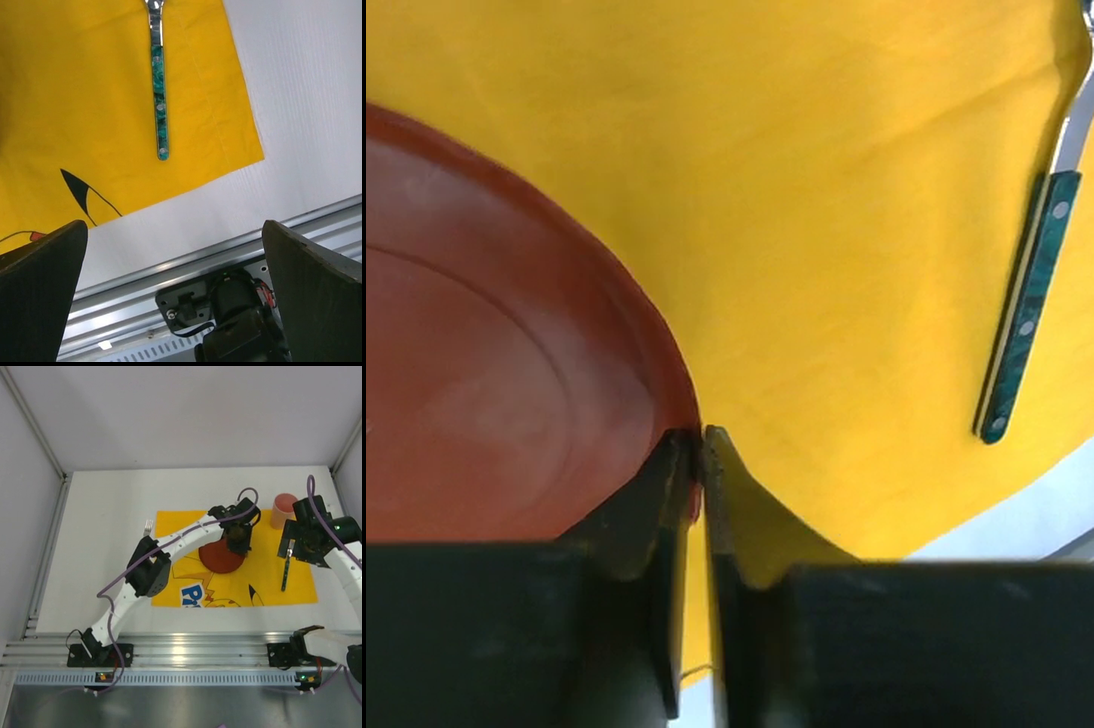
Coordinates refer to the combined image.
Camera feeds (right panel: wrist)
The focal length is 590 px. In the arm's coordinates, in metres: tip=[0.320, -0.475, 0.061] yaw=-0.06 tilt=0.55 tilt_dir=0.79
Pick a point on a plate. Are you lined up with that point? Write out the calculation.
Plate: pixel (395, 332)
Going straight down, the gripper lands at: (667, 402)
Gap right in the picture ~ -0.066 m
Gap up in the picture ~ 0.026 m
Picture right, in the arm's axes = (cos(yaw), sin(yaw)) = (cos(-0.06), sin(-0.06)) = (0.998, -0.060)
Picture up, in the arm's axes = (-sin(yaw), cos(yaw)) = (0.060, 0.998)
Move = gap right * picture right + gap up * picture up = -0.066 * (0.998, -0.060) + 0.026 * (0.060, 0.998) = (-0.064, 0.030) m
Goal = tip + move = (0.320, -0.475) + (-0.064, 0.030) = (0.256, -0.445) m
Distance to move = sqrt((-0.064)**2 + 0.030**2) = 0.071 m
Lined up (within 0.02 m)? 0.071 >= 0.02, so no
